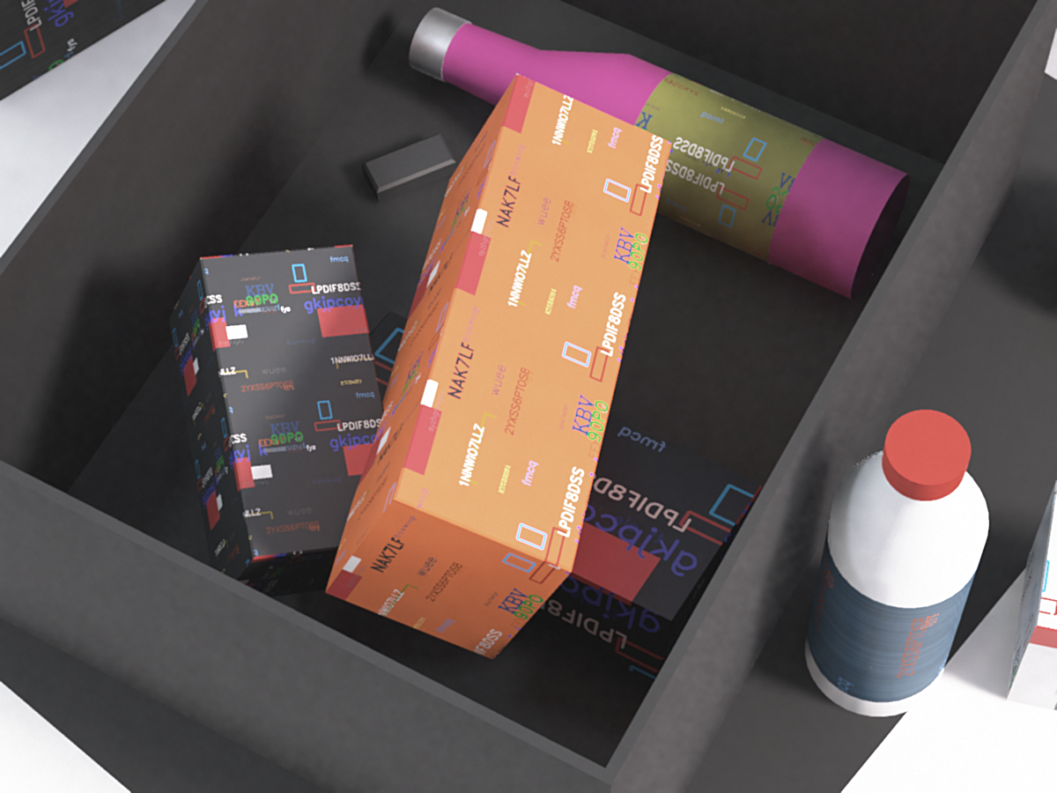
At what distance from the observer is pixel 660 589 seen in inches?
39.39

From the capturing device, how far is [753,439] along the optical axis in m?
1.100

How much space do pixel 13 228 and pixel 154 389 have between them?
4.43 inches

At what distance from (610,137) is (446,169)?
0.181 meters

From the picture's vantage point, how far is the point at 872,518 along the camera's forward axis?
3.022 feet

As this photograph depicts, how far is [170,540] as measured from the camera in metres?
1.081

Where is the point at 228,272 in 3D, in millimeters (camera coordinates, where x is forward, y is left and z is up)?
(970, 115, 47)

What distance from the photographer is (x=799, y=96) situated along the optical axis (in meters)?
1.183

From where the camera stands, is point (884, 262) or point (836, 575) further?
point (884, 262)

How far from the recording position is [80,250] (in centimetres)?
100.3

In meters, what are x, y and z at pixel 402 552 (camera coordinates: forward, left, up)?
(0.899, 0.045, -0.055)

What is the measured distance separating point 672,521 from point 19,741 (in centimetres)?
28.3

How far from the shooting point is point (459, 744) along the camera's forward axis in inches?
35.25

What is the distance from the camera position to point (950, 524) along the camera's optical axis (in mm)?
916

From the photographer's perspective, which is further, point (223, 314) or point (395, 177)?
point (395, 177)

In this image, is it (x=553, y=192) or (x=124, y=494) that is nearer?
(x=553, y=192)

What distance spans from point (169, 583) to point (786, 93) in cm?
42.5
